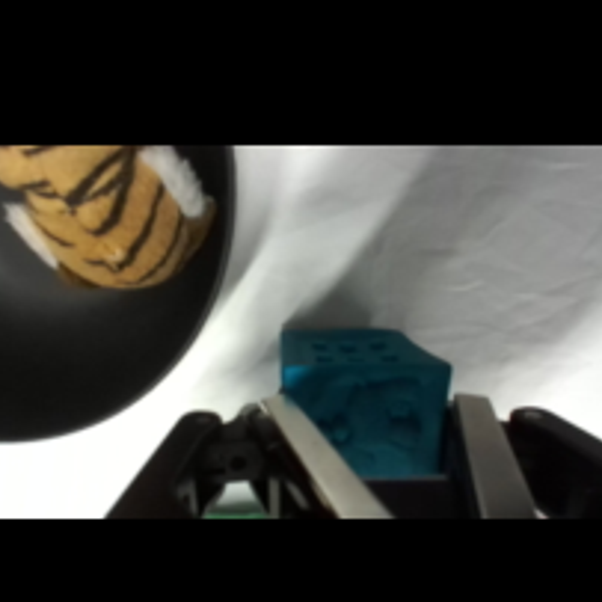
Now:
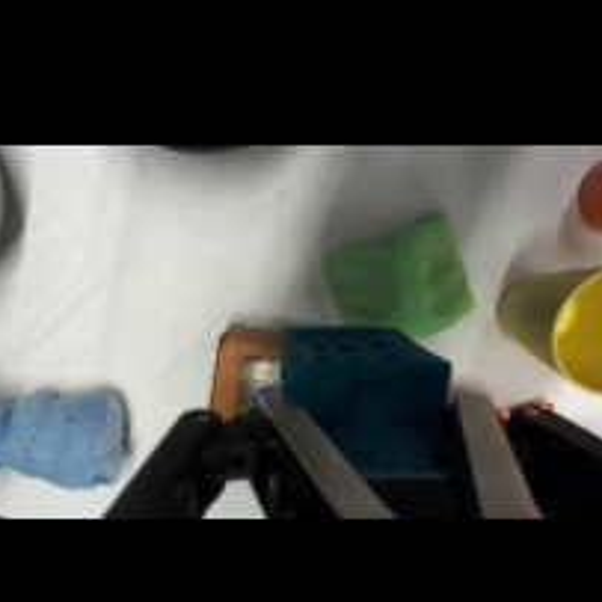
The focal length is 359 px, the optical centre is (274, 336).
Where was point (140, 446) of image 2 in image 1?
out of view
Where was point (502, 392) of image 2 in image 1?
out of view
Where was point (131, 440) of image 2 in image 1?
out of view
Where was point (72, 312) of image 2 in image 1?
out of view
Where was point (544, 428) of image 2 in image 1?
on the gripper
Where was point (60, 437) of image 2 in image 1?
out of view
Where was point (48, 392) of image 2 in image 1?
out of view
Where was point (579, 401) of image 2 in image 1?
out of view
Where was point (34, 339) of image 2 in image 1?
out of view
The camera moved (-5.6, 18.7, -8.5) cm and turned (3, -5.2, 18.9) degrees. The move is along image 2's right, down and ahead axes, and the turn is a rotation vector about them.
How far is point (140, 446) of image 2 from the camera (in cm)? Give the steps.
Same point in image 1: out of view, so can't triangulate
Depth ≈ 32.5 cm
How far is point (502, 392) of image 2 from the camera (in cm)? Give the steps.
Same point in image 1: out of view, so can't triangulate
Depth ≈ 29.8 cm
